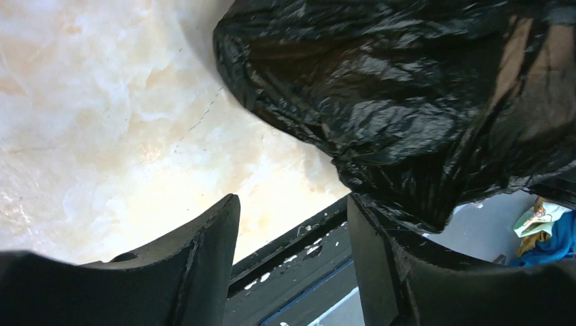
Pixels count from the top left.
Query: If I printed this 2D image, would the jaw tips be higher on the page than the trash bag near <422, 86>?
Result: No.
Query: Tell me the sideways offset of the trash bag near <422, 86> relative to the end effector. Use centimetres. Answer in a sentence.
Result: Measured sideways from the fingers, the position of the trash bag near <422, 86> is 8.2 cm to the right.
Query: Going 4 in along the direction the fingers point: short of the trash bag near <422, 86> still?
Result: No.
